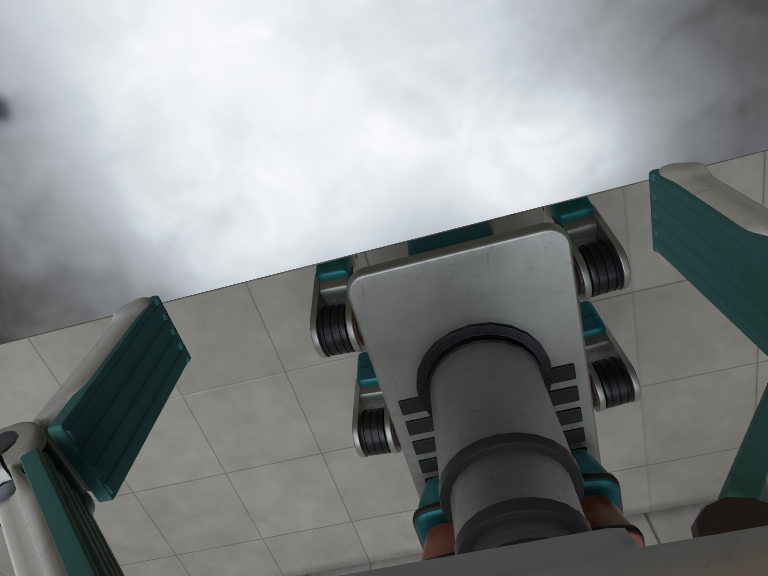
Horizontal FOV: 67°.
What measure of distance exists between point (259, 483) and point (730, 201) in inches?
69.63

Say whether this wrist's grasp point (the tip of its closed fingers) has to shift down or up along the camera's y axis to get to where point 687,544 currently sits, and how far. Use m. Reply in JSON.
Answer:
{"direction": "down", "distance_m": 0.027}

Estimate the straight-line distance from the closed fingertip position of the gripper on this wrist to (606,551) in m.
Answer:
0.12

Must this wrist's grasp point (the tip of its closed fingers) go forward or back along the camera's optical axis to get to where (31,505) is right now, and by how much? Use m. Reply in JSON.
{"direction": "back", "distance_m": 0.068}

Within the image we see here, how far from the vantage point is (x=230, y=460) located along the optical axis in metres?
1.69

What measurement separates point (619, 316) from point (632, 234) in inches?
8.76

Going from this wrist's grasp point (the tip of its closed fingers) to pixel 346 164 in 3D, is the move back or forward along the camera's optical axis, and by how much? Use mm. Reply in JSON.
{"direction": "forward", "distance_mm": 226}

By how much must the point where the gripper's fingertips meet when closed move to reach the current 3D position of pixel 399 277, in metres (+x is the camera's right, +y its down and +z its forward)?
(0.016, -0.009, 0.599)

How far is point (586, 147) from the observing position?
15.45 inches

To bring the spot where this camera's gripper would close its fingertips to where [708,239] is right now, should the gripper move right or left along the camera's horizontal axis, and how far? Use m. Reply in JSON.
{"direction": "right", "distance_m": 0.069}

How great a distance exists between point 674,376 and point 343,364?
2.878ft

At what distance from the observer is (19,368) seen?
1.53m

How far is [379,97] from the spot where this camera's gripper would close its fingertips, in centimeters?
23.7

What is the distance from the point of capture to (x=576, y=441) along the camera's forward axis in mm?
904

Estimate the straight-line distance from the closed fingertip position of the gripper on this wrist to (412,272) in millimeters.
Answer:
597

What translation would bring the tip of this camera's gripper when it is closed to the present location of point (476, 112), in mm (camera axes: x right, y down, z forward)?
(56, -110, 209)

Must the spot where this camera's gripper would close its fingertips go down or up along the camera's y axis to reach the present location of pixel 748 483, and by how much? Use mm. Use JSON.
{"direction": "down", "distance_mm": 29}

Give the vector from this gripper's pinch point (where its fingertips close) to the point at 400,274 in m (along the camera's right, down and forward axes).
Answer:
(0.017, -0.013, 0.597)

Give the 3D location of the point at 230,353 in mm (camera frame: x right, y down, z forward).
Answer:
(-398, 170, 1506)

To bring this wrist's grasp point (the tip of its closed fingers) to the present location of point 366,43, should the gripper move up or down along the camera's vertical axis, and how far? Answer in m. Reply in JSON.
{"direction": "up", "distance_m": 0.147}
